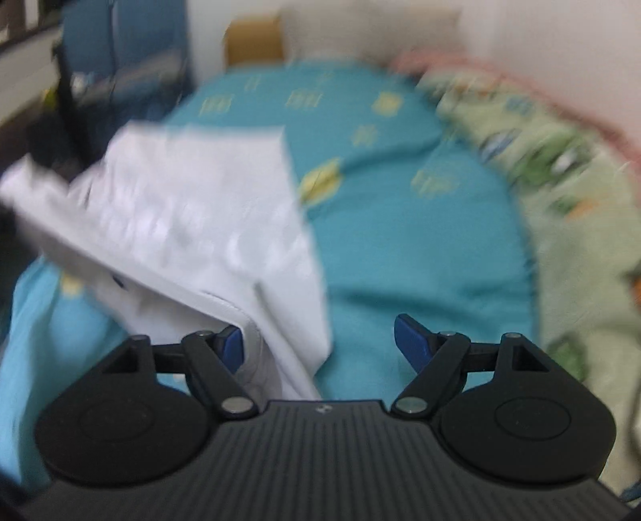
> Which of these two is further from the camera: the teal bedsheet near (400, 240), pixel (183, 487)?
teal bedsheet near (400, 240)
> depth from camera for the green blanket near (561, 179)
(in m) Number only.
0.334
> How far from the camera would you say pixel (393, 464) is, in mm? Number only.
40
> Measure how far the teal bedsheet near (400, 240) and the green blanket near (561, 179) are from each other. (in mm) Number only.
283
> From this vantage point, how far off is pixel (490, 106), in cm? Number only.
51.6
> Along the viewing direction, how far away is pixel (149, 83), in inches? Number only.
29.8
